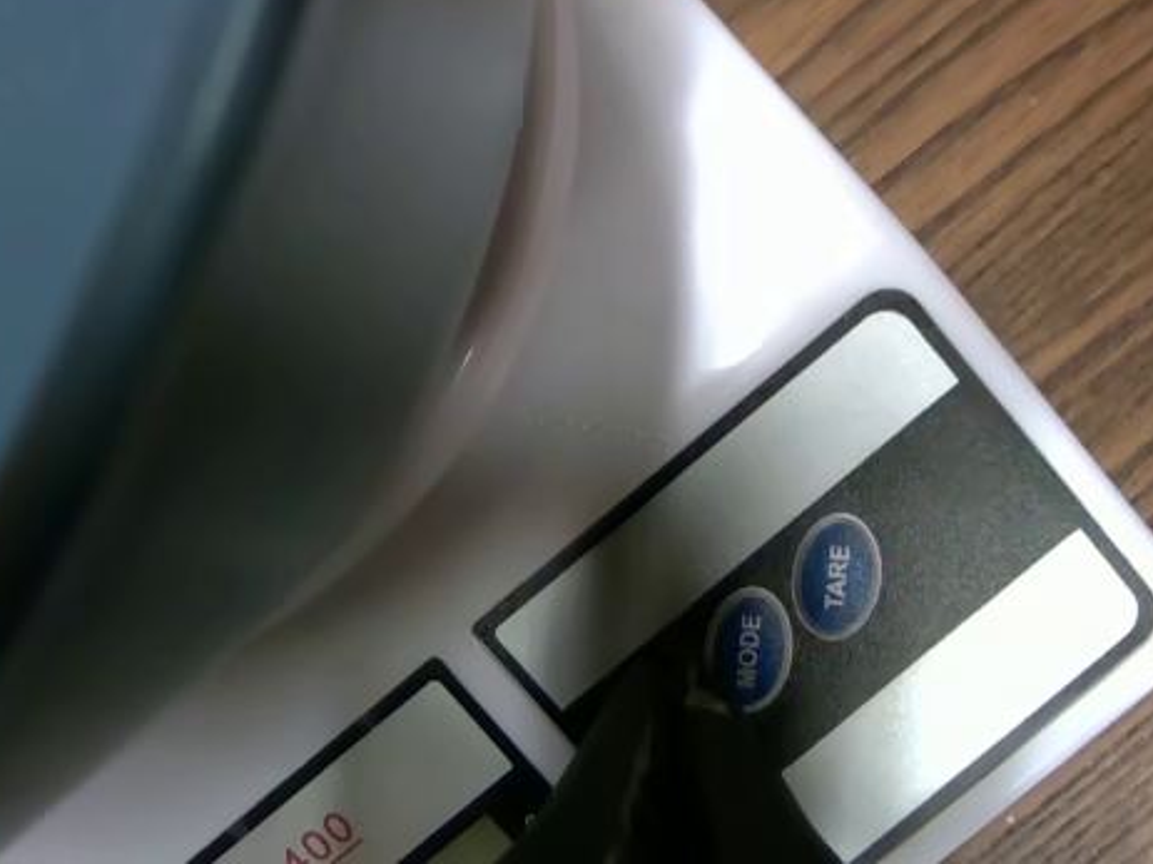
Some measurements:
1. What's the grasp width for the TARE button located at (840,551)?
1.1 centimetres
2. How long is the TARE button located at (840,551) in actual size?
1.6 centimetres
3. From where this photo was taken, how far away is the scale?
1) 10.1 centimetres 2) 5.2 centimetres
1
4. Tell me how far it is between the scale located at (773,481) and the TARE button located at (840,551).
1.2 centimetres
